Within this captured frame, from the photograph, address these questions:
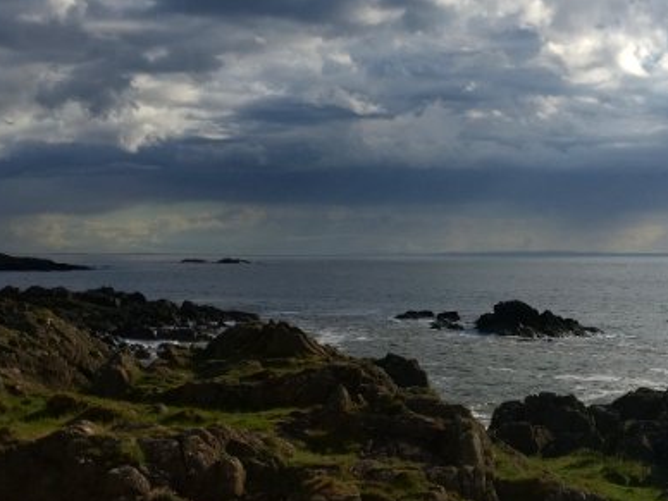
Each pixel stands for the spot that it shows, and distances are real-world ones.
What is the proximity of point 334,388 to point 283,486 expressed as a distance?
15522 millimetres

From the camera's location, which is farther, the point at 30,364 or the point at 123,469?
the point at 30,364

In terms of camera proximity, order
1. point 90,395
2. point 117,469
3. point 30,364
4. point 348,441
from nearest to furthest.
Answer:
point 117,469, point 348,441, point 90,395, point 30,364

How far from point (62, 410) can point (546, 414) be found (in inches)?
1034

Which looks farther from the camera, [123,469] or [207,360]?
[207,360]

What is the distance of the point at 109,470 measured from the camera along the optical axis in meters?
28.8

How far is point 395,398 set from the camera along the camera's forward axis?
4390 cm

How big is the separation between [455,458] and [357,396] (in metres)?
10.9

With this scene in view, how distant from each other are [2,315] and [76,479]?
48400 millimetres

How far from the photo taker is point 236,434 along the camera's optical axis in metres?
34.2

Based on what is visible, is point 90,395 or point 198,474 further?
point 90,395

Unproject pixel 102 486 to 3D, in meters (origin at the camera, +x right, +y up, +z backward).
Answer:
(-5.93, -6.12, -28.50)

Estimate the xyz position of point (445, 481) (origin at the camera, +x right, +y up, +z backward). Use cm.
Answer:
(339, -706, -3300)

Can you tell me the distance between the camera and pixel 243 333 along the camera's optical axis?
6107 centimetres

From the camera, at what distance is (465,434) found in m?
37.4

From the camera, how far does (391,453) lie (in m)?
36.2

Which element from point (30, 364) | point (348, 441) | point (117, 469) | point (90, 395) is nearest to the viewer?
point (117, 469)

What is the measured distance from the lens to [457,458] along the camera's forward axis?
36.4 metres

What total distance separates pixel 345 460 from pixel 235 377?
1640 centimetres

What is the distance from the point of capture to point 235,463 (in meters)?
31.2

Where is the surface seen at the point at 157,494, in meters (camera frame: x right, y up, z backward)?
(-4.54, -6.38, -28.57)

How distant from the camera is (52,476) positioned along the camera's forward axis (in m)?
29.0

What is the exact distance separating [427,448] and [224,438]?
770cm
